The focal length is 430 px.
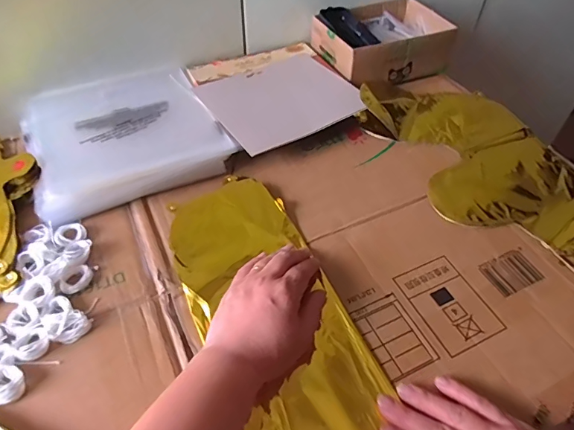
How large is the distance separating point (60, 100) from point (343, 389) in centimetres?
51.2

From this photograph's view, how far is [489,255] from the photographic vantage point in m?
0.451

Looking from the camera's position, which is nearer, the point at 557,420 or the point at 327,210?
the point at 557,420

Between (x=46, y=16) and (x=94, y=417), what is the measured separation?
59.4 centimetres

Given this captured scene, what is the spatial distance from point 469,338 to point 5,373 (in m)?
0.398

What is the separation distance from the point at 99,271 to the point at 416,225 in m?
0.336

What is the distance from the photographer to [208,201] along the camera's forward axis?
0.485 m

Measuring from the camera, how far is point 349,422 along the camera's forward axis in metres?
0.339

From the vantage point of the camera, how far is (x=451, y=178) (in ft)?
1.691

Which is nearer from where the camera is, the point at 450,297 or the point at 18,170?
the point at 450,297

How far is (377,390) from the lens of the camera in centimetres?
35.6

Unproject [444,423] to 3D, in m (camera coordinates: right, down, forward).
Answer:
(0.119, 0.158, 0.324)

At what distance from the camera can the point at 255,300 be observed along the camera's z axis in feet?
1.153

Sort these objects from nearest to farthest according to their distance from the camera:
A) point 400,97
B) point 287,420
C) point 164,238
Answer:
1. point 287,420
2. point 164,238
3. point 400,97

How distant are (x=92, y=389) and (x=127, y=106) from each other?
37.2 cm

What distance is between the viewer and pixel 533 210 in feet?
1.583

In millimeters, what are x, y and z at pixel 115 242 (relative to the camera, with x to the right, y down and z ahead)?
(-181, 29, 453)

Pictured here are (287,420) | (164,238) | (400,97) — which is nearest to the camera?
(287,420)

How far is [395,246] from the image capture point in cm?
45.4

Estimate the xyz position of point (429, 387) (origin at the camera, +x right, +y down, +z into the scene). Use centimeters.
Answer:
(11.9, 14.4, 35.5)

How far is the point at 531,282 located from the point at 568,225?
0.309 ft

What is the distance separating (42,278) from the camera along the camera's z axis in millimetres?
401
